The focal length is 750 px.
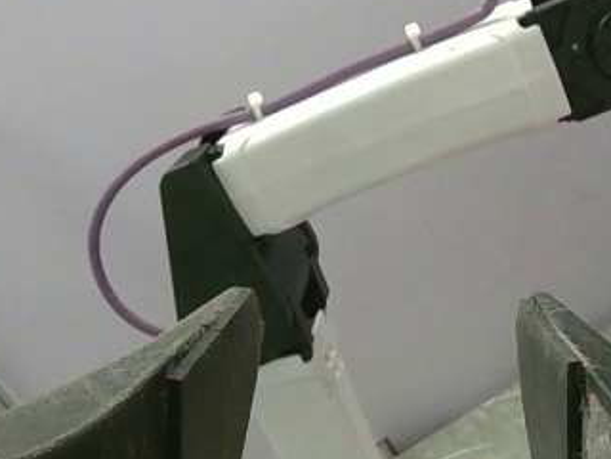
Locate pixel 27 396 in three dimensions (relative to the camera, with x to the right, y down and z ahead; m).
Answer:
(-0.274, 0.167, 0.800)

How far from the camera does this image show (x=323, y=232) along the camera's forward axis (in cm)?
78.7

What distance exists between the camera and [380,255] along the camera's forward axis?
31.60 inches

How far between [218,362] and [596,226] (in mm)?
793

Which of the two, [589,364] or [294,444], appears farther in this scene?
[294,444]

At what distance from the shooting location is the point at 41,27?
2.310ft

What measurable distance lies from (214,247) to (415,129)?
124 mm

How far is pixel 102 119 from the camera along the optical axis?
0.732 metres

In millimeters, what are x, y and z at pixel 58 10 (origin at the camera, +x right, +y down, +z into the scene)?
(-218, -195, 702)

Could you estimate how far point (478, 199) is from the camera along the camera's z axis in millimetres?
802

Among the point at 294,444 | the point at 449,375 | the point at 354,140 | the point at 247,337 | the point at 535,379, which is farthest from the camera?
the point at 449,375

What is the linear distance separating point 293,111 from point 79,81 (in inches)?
15.37

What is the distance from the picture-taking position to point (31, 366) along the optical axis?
2.594ft

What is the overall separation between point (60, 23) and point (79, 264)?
0.745ft

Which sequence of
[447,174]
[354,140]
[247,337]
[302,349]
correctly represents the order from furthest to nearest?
[447,174] → [302,349] → [354,140] → [247,337]

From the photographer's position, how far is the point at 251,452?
852mm

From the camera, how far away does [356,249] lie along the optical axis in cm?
79.8

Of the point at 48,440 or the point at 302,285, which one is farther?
the point at 302,285

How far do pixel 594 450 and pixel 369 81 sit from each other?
30.2 cm

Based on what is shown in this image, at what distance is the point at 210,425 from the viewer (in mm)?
119

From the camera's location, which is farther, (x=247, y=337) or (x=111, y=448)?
(x=247, y=337)

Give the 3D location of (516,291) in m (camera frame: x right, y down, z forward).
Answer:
(0.242, 0.072, 0.841)

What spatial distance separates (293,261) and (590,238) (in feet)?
1.713
